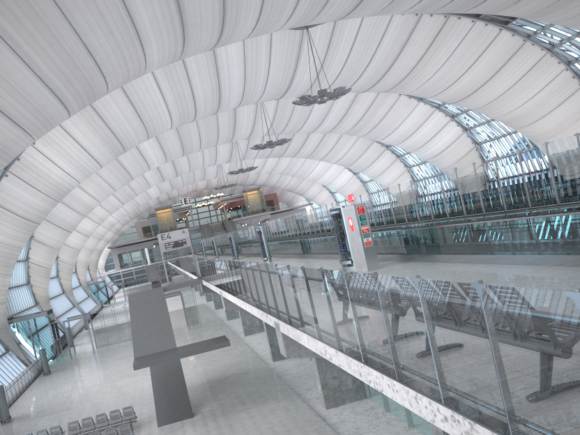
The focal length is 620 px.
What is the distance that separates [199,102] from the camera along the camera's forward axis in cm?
4514

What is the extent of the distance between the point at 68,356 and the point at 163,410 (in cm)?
2606

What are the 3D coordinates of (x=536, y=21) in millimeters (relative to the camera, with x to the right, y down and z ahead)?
(17073, -13592, 43418)

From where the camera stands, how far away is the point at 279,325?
11.6m

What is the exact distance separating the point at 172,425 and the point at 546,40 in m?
38.2

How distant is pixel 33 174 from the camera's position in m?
40.6

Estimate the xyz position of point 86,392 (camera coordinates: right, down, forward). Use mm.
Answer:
(-11285, 9666, 33851)

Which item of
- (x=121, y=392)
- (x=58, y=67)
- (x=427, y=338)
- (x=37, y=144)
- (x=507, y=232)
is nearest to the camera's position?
(x=427, y=338)

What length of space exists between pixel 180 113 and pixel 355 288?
40873 mm

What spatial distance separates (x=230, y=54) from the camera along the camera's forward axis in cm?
4152

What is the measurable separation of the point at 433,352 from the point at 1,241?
4228 cm

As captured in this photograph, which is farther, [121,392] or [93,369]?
[93,369]

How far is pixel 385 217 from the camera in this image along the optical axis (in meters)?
22.2

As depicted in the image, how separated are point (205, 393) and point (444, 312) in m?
24.7

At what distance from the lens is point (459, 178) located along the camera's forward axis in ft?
54.4

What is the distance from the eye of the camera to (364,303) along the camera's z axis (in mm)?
6408

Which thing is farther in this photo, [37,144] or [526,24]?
[526,24]

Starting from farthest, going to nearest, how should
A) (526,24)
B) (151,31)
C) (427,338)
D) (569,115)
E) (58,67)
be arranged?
(569,115), (526,24), (151,31), (58,67), (427,338)

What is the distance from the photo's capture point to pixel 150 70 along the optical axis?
103ft

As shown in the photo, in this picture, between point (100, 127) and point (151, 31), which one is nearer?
point (151, 31)

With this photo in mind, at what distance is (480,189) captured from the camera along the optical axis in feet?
51.3

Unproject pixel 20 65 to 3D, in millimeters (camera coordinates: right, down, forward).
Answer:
(-10262, -5799, 23472)

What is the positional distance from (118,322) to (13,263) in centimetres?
924
